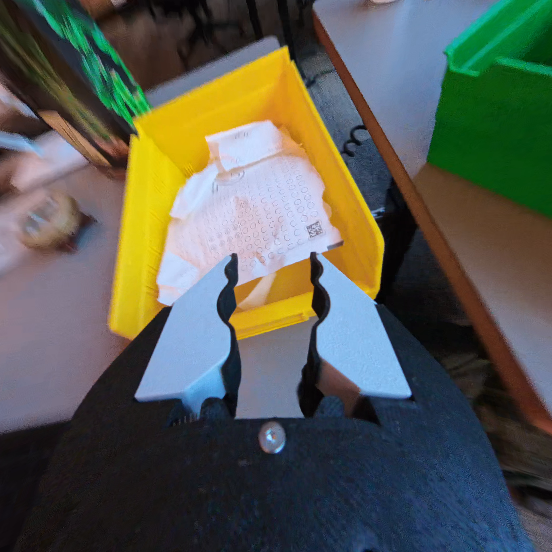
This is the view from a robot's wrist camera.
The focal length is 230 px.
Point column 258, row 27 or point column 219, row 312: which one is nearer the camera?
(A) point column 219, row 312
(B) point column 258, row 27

(A) point column 219, row 312

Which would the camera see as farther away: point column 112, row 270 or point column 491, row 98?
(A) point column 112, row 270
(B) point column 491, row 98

(A) point column 112, row 270

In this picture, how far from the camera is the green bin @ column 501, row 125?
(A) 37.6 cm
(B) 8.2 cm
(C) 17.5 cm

(C) 17.5 cm

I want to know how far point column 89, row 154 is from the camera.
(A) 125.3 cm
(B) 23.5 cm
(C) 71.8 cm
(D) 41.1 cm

(D) 41.1 cm

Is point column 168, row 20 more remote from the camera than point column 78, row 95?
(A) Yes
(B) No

(A) Yes

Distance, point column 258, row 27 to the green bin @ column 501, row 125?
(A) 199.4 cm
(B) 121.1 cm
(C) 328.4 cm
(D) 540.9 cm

(A) 199.4 cm

